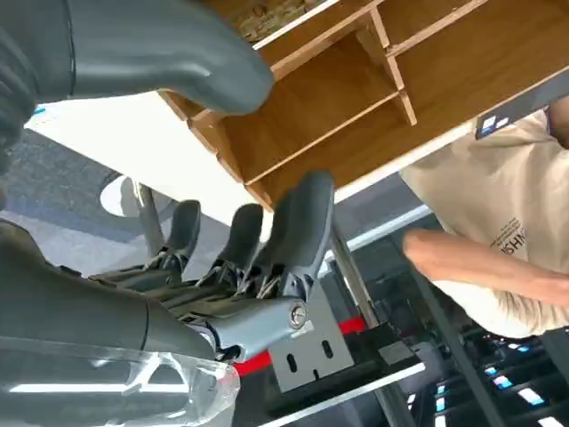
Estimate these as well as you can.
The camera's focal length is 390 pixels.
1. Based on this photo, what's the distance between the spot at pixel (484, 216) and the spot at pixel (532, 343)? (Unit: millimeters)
approximately 2850 millimeters
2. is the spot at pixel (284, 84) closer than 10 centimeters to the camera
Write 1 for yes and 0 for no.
0
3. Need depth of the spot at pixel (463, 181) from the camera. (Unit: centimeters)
approximately 82.9 centimeters
